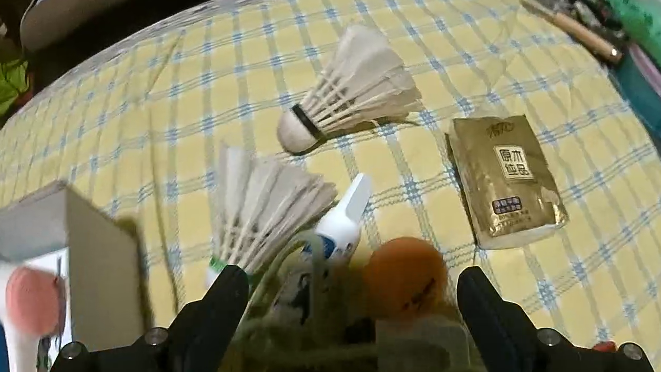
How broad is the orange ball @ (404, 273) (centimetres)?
Looks like 3.6 centimetres.
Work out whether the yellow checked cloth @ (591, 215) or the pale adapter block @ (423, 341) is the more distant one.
The farther one is the yellow checked cloth.
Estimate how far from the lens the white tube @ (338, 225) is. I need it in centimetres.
Roughly 15.7 centimetres.
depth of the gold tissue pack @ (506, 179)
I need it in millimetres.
I'd say 155 millimetres.
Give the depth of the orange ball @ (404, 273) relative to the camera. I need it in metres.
I'd say 0.131 metres.
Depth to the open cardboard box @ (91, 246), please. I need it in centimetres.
Close to 11.6 centimetres.
